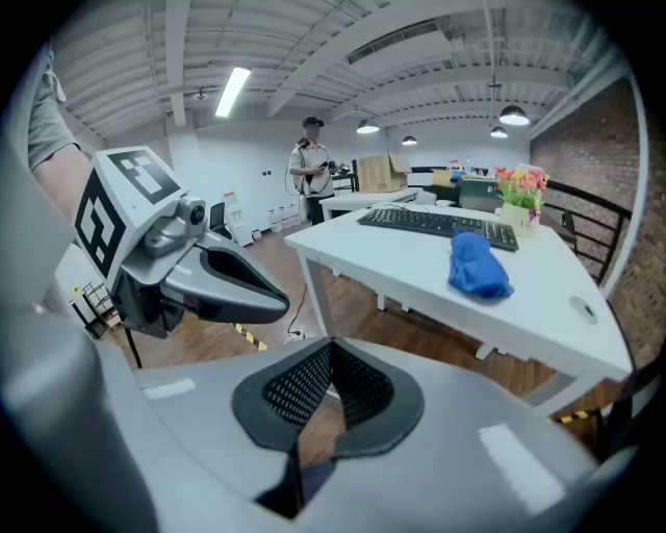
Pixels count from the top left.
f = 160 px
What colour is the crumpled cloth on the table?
Blue
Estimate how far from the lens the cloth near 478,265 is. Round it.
around 0.17 metres
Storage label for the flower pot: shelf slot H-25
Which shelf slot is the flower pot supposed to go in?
Slot H-25
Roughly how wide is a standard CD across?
About 12 centimetres
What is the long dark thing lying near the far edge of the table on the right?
It is a black computer keyboard.
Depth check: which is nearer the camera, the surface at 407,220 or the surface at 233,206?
the surface at 407,220
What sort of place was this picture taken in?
It looks like an indoor workspace with tables, a wooden-looking floor and hanging lamps.
